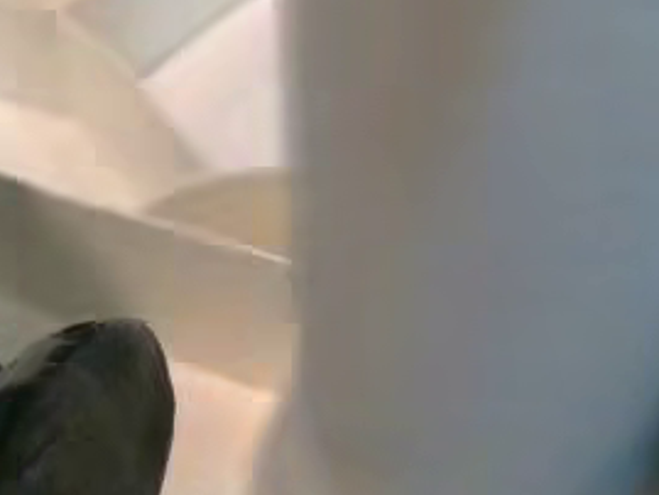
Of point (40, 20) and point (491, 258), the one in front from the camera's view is point (491, 258).
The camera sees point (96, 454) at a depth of 7.6 centimetres.
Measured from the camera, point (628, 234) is 6.7 centimetres away.
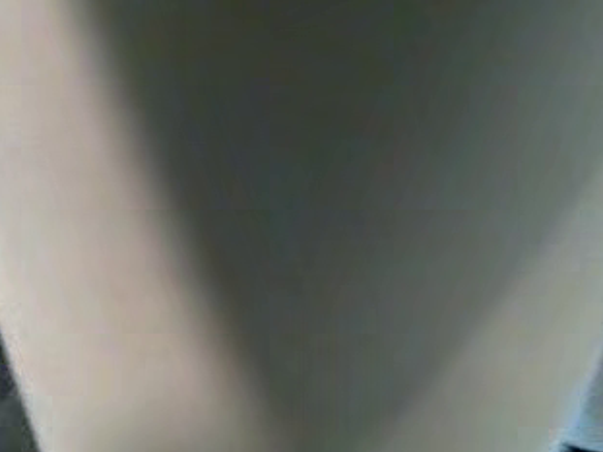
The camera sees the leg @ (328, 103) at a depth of 5.7 centimetres.
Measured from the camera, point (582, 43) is 5.8 centimetres away.
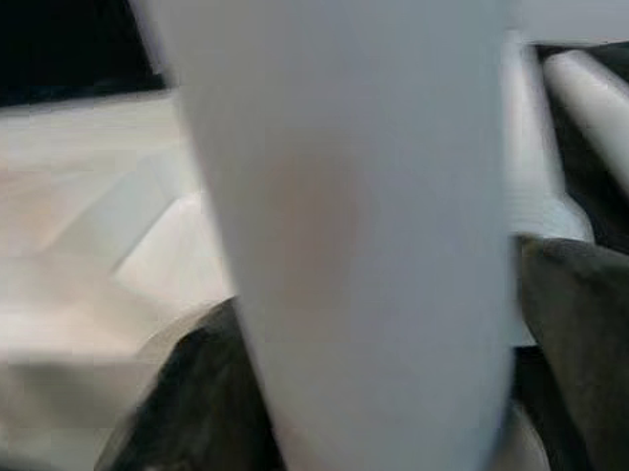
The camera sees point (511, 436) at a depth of 7.5 centimetres.
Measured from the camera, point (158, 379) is 6.7 centimetres away.
